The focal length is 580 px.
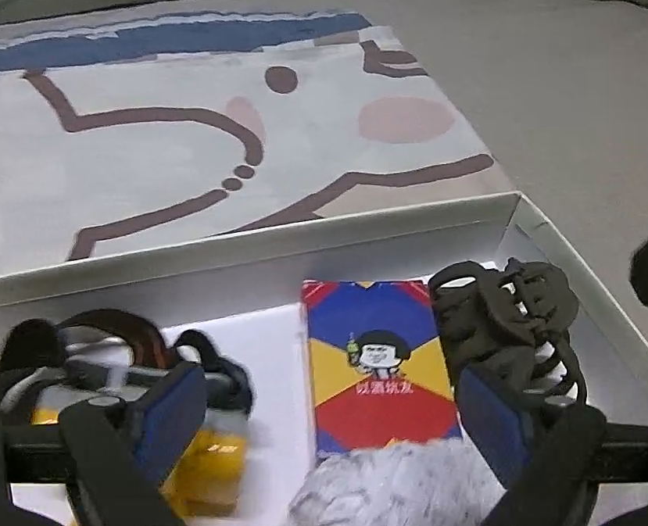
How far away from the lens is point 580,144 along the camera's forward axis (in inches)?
16.92

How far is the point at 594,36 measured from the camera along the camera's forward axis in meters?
0.590

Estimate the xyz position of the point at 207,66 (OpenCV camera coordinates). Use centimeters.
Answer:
(-8.2, -13.7, 38.6)

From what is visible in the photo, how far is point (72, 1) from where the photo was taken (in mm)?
467

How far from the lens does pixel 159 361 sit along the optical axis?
0.224 metres

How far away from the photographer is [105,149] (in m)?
0.329

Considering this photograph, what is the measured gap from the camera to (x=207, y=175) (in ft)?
1.105

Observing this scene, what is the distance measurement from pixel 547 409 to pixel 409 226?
180 millimetres

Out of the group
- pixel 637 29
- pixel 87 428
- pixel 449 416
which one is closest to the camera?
pixel 87 428

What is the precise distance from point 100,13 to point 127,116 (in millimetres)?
211

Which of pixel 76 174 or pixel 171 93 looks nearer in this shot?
pixel 76 174

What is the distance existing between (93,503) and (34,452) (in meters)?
0.025

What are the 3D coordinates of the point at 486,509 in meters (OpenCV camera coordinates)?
(0.055, 0.084, 0.180)

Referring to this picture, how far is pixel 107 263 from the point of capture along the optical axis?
0.225 metres

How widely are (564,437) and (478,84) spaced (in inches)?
16.97

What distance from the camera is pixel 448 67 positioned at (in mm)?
479

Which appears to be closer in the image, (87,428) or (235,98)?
(87,428)

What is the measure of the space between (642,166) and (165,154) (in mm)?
367

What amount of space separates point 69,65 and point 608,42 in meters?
0.570

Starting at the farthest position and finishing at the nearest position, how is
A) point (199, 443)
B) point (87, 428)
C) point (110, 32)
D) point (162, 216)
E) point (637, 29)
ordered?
point (637, 29) > point (110, 32) > point (162, 216) > point (199, 443) > point (87, 428)

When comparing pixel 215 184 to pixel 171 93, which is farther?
pixel 171 93

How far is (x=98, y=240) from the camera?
29.2cm

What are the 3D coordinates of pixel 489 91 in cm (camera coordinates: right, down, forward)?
(13.9, -14.3, 46.2)
